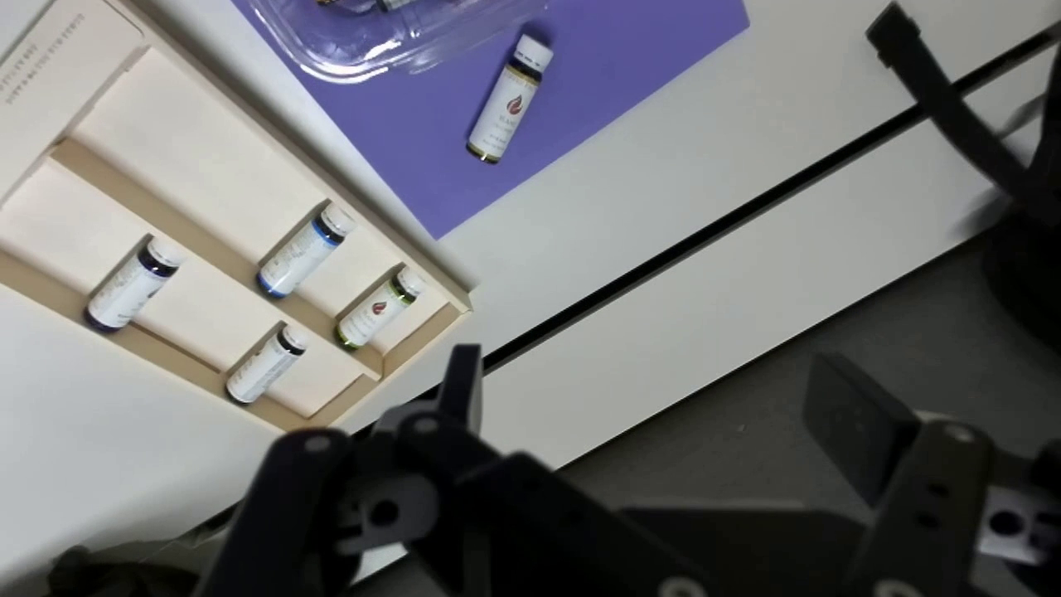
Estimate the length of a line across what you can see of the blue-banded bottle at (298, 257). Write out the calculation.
Physical size ≈ 7.6 cm
Edge pixels: (265, 291), (344, 212)
Size in the image = √((344 - 265)² + (291 - 212)²) = 112 px
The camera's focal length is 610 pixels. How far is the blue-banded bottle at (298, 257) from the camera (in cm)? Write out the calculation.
Depth = focal length × physical size / size in the image = 610 × 7.6 / 112 = 41.4 cm
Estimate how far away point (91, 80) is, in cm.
30.9
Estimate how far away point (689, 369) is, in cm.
57.7
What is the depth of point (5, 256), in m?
0.363
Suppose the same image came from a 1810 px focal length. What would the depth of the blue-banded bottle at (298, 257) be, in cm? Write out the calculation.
Depth = focal length × physical size / size in the image = 1810 × 7.6 / 112 = 122.8 cm
